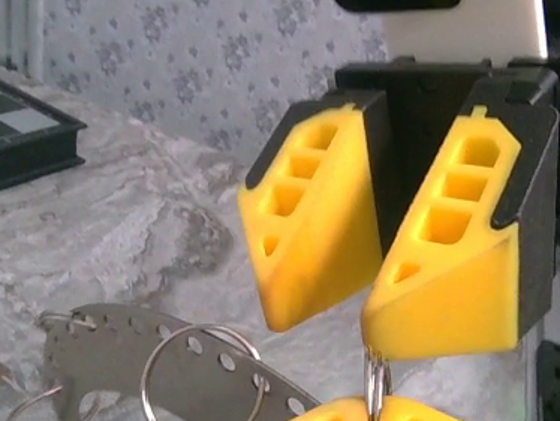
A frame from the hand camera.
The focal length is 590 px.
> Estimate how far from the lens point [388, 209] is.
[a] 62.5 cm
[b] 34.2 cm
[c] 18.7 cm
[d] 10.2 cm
c
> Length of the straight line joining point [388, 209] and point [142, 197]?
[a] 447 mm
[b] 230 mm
a
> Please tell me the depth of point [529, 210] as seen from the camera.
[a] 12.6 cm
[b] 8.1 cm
a
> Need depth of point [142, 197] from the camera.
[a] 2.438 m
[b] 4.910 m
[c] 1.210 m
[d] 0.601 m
d
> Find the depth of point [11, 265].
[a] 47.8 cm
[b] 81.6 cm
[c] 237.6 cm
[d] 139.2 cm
a
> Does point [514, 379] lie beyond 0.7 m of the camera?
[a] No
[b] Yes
a
